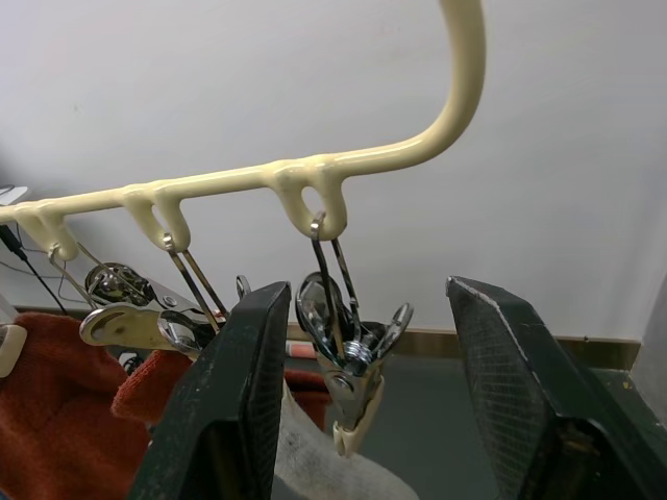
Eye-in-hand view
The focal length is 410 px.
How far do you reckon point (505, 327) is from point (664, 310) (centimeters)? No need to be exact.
97

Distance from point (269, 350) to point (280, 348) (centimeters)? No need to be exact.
1

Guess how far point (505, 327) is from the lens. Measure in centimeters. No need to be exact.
7

